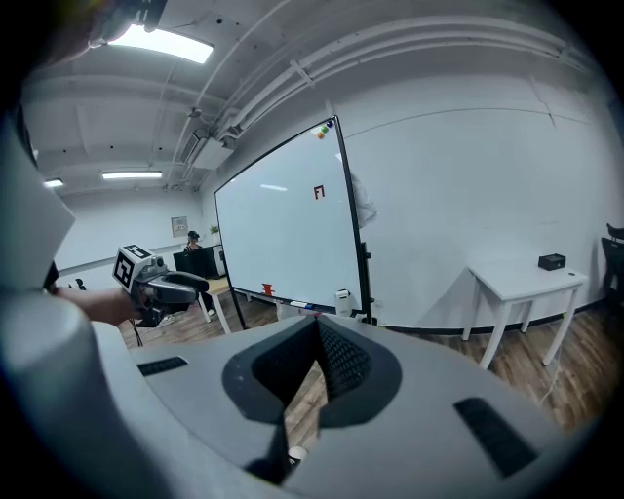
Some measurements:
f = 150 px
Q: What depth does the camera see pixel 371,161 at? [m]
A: Close to 1.277 meters.
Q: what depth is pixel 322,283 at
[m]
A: Looks like 0.724 meters.
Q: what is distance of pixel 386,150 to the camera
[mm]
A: I'd estimate 1183 millimeters.
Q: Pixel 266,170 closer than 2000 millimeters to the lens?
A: Yes.
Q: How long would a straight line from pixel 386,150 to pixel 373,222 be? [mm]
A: Roughly 723 millimeters in a straight line.
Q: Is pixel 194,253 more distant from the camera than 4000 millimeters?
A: No.
